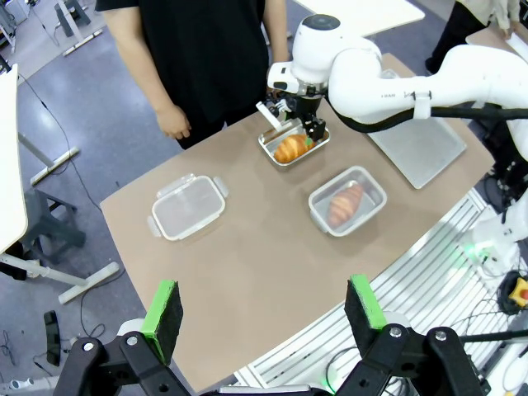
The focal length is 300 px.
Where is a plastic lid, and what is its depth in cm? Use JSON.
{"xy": [191, 202], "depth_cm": 79.5}
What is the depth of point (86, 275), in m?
1.573
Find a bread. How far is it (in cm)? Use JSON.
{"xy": [294, 146], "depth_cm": 80.7}
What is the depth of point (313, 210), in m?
0.727
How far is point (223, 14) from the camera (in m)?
0.652
